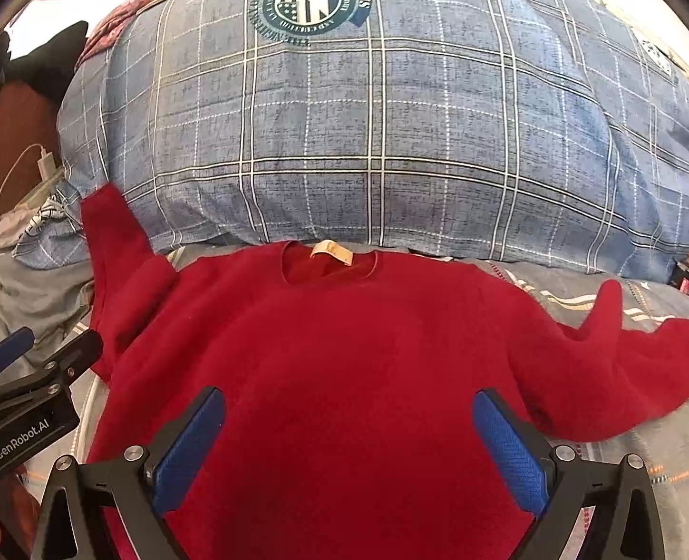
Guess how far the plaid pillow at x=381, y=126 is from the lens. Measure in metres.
0.293
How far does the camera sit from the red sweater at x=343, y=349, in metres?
0.187
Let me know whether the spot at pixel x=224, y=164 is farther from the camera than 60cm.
nope
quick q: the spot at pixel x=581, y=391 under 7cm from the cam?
nope
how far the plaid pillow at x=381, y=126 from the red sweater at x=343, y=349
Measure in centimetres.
24.5
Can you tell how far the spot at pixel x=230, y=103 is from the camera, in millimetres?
300
